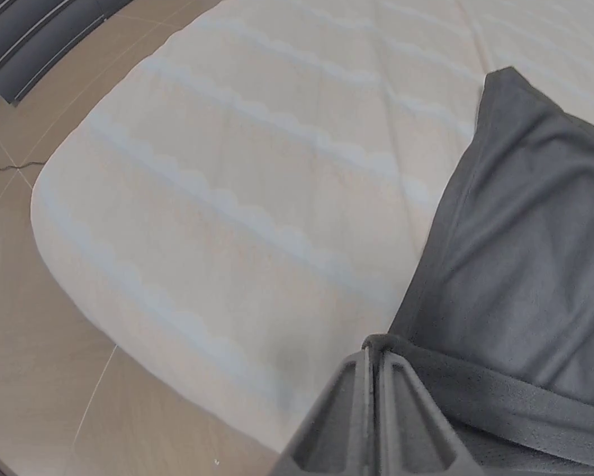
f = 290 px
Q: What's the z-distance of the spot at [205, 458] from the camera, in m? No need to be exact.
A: 0.54 m
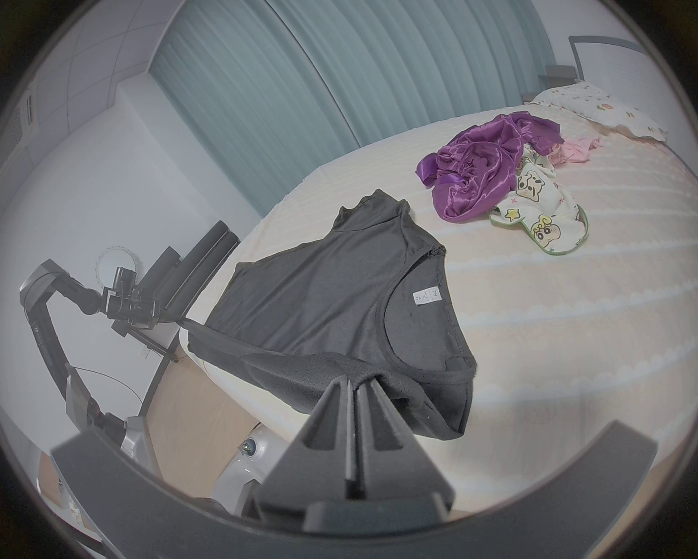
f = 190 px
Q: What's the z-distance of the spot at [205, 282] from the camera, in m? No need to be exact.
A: 1.72 m
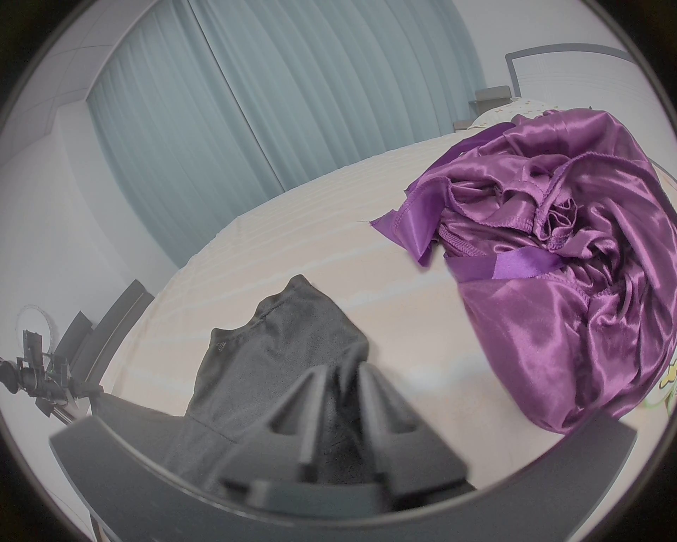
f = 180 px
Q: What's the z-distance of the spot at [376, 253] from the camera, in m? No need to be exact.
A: 0.20 m
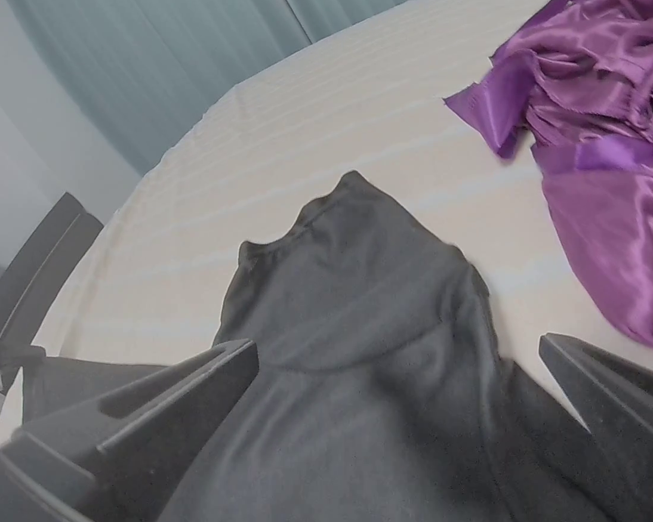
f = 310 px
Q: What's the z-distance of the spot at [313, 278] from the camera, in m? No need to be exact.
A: 0.22 m
